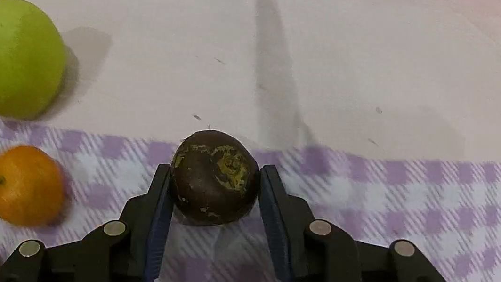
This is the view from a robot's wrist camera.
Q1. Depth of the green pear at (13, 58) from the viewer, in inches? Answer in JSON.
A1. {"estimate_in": 4.4}

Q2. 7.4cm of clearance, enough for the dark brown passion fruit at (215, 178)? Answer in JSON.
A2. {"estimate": true}

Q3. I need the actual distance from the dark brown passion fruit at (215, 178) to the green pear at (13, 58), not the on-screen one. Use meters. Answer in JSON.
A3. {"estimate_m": 0.108}

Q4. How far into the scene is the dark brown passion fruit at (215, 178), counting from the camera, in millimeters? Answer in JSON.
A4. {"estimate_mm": 101}

